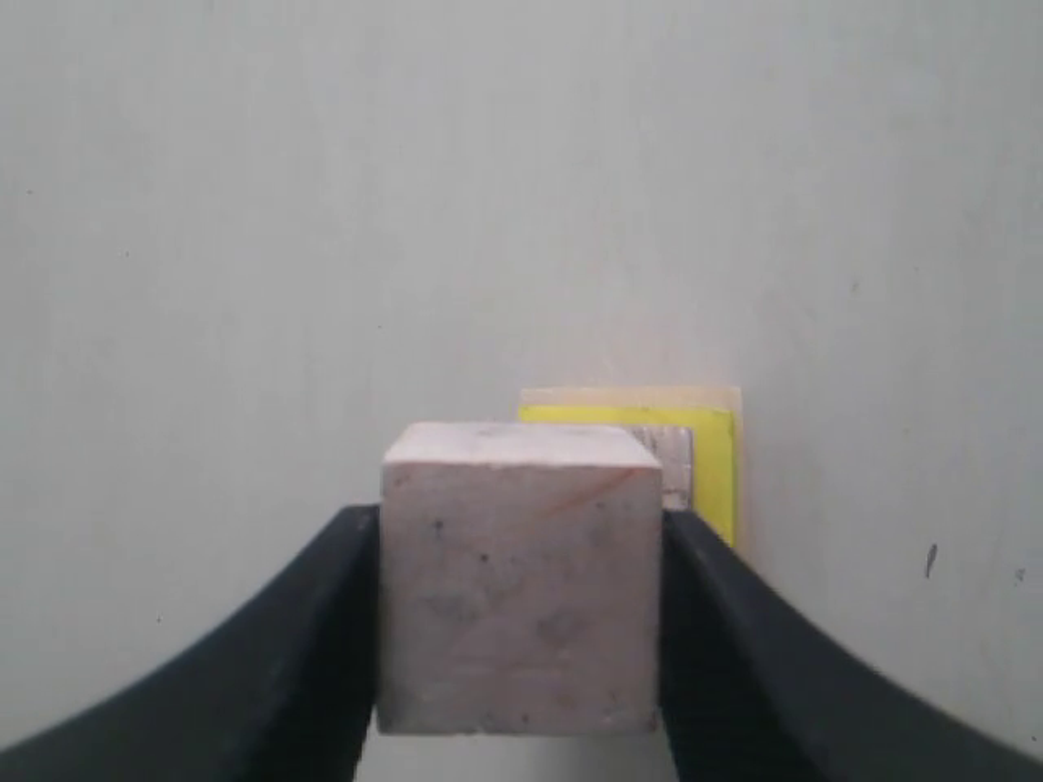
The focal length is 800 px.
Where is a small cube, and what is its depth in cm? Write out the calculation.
Location: (519, 528)
Edges: (379, 578), (658, 580)
Size in the image = sqrt((658 - 379)^2 + (580 - 578)^2) = 279 px
True size: about 3.8 cm
Distance = focal length * true size / size in the image = 800 * 3.8 / 279 = 10.9 cm
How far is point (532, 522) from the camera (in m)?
0.11
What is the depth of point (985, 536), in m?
0.32
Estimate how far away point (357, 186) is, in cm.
40.7
